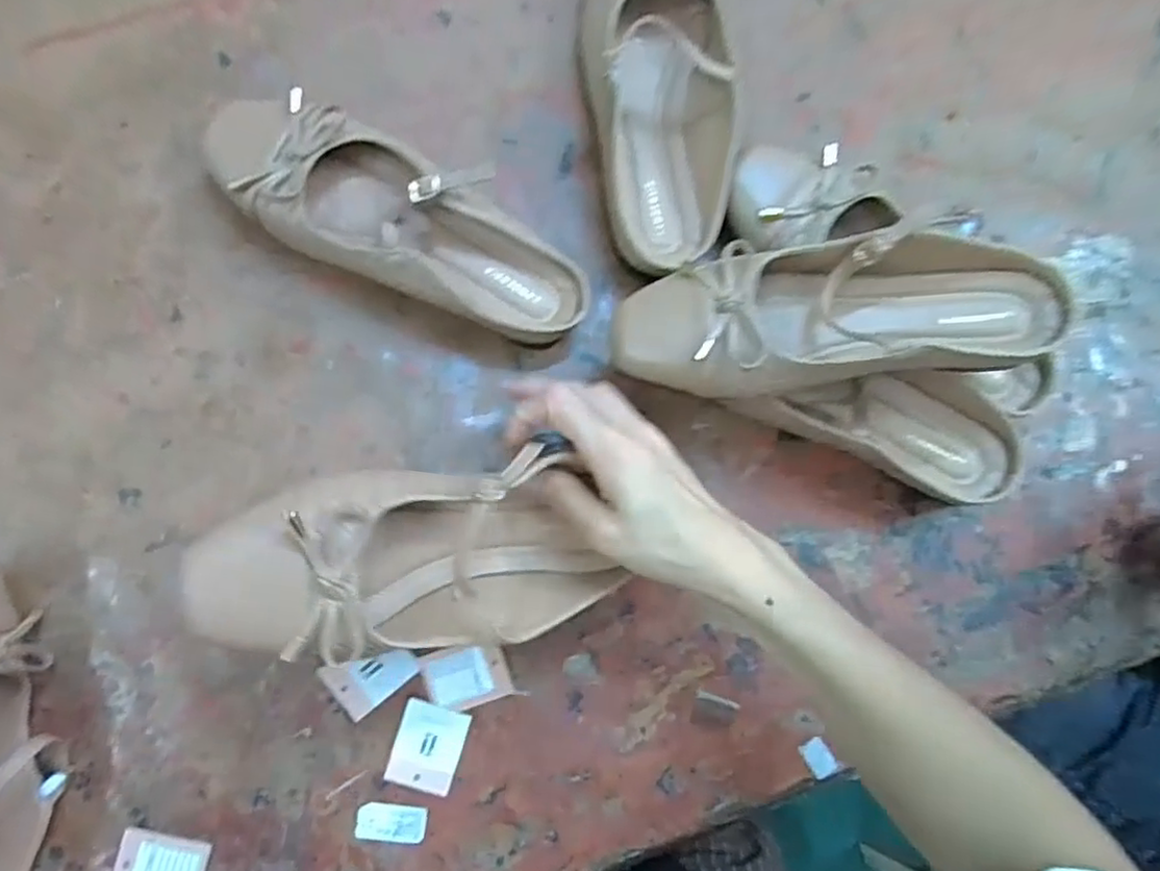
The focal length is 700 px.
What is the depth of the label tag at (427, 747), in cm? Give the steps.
Edges: (442, 706), (416, 792)
Physical span across the view ≈ 5.4 cm
Span in pixels = √((442 − 416)² + (792 − 706)²) = 90 px
Distance from the camera = focal length × physical span ÷ span in pixels = 700 × 5.4 ÷ 90 = 42.0 cm
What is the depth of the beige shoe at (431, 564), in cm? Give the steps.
Edges: (188, 626), (603, 556)
Physical span across the view ≈ 20.6 cm
Span in pixels = √((603 − 188)² + (626 − 556)²) = 421 px
Distance from the camera = focal length × physical span ÷ span in pixels = 700 × 20.6 ÷ 421 = 34.3 cm
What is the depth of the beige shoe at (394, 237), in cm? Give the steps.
Edges: (209, 123), (584, 318)
Physical span across the view ≈ 25.8 cm
Span in pixels = √((584 − 209)² + (318 − 123)²) = 423 px
Distance from the camera = focal length × physical span ÷ span in pixels = 700 × 25.8 ÷ 423 = 42.7 cm
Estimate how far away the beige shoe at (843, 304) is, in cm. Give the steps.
Edges: (610, 342), (1070, 287)
Physical span across the view ≈ 25.7 cm
Span in pixels = √((1070 − 610)² + (342 − 287)²) = 463 px
Distance from the camera = focal length × physical span ÷ span in pixels = 700 × 25.7 ÷ 463 = 38.9 cm
